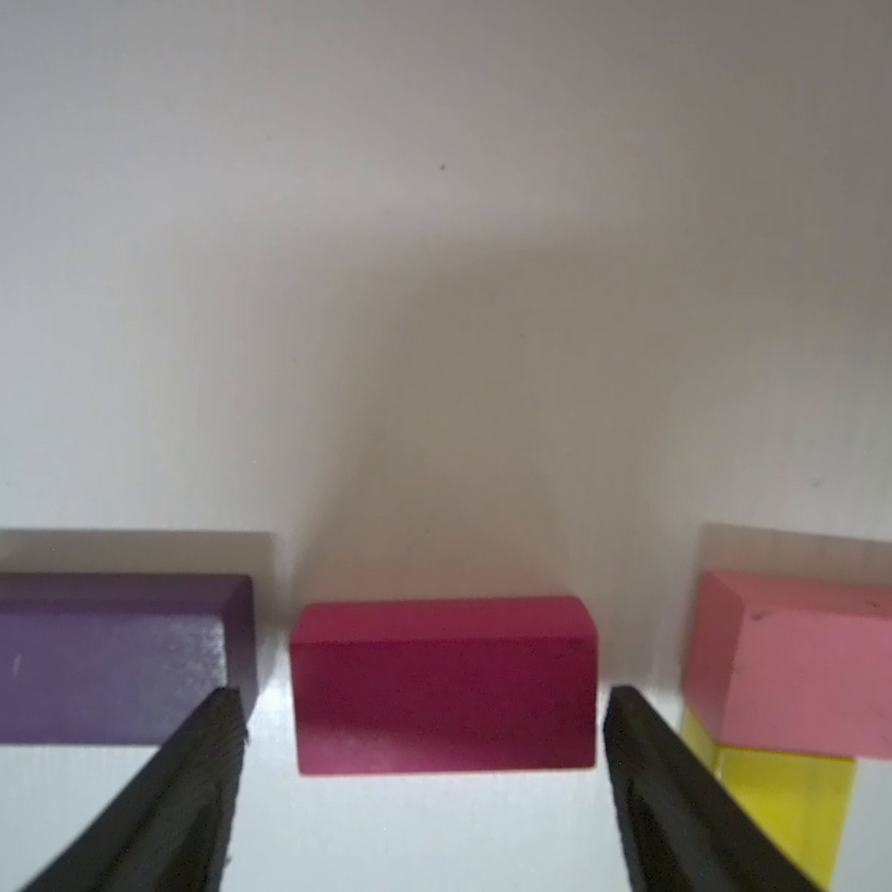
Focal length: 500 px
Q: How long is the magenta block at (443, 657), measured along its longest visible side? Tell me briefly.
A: I'd guess 5.8 centimetres.
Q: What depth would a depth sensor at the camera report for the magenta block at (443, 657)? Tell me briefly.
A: Its depth is about 9.4 centimetres.
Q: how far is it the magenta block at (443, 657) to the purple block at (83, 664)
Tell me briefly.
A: Roughly 7.0 centimetres.
